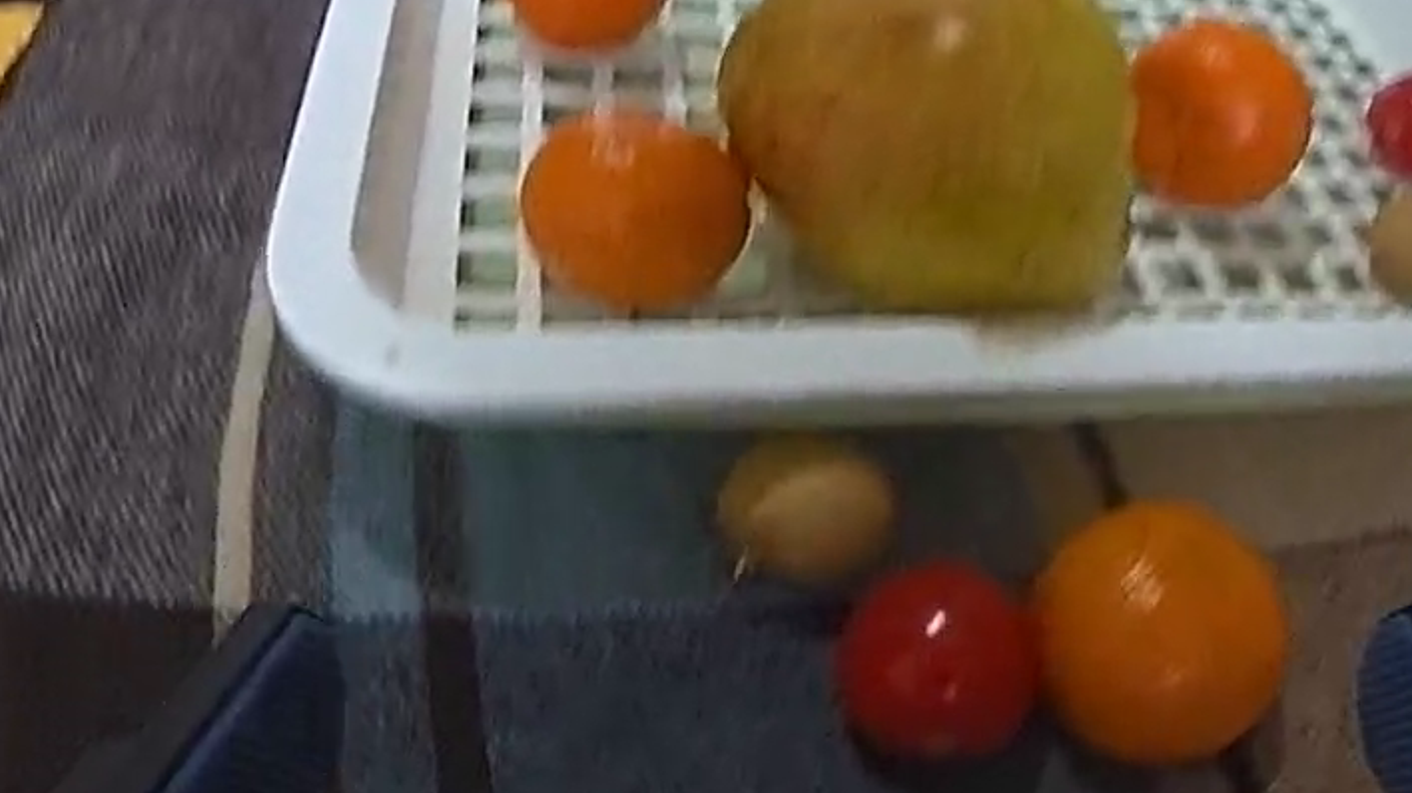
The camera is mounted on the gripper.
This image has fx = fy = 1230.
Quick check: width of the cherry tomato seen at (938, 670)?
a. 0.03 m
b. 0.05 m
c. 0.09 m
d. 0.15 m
a
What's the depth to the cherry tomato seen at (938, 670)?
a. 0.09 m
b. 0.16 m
b
